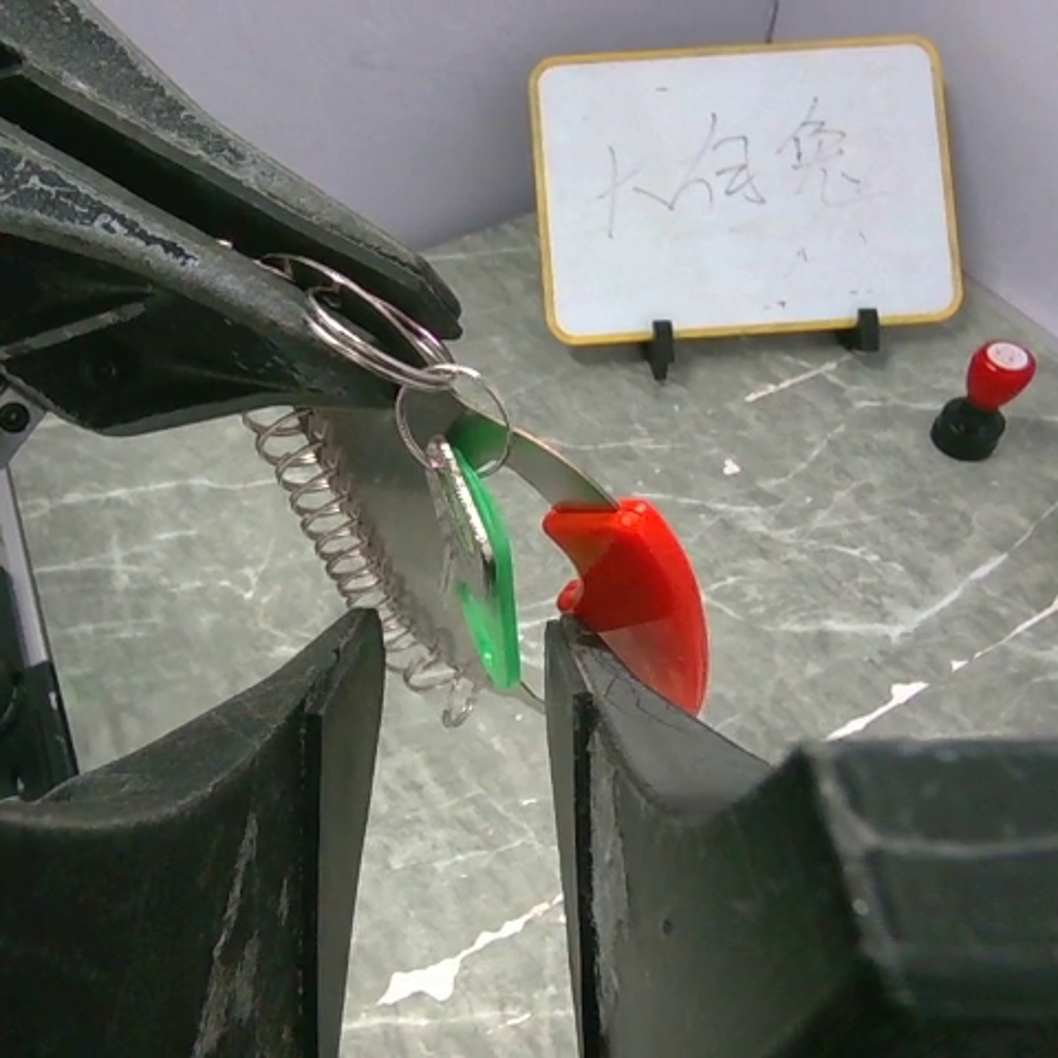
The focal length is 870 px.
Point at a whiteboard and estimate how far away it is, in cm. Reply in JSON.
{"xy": [757, 188], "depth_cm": 62.1}
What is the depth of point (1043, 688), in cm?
46.9
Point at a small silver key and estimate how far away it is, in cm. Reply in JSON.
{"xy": [468, 556], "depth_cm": 13.6}
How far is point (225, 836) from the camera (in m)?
0.070
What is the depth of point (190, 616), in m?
0.525
